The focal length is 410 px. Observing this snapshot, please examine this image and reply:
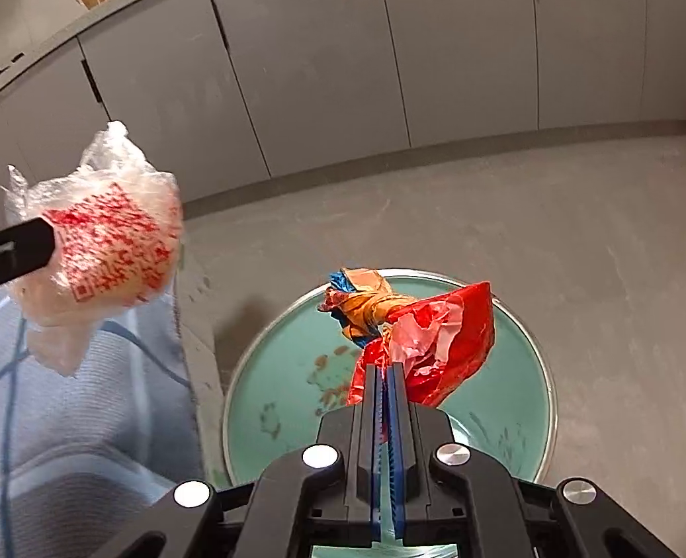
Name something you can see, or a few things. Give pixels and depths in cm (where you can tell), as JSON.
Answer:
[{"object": "red wrapper", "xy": [430, 337], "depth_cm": 12.4}, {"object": "teal basin", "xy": [509, 423]}]

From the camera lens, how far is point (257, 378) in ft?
0.997

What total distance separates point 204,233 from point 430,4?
0.947 metres

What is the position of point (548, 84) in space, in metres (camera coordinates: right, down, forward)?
(0.592, -0.576, 0.993)

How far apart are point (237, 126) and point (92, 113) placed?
48.5cm

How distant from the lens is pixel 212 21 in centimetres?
87.5

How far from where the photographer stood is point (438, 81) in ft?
3.319

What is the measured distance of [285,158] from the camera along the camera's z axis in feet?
3.843

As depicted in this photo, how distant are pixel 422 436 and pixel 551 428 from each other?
165 mm

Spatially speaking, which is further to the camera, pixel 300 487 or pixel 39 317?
pixel 39 317

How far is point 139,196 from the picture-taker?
0.460ft

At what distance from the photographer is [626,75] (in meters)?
0.936

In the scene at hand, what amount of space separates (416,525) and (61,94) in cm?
140.6

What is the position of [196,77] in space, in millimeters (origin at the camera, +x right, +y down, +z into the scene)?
(-413, -550, 978)

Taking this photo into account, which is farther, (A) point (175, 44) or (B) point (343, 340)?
(A) point (175, 44)

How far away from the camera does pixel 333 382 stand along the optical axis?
388mm

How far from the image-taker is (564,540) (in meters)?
0.054

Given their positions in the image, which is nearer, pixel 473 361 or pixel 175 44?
pixel 473 361
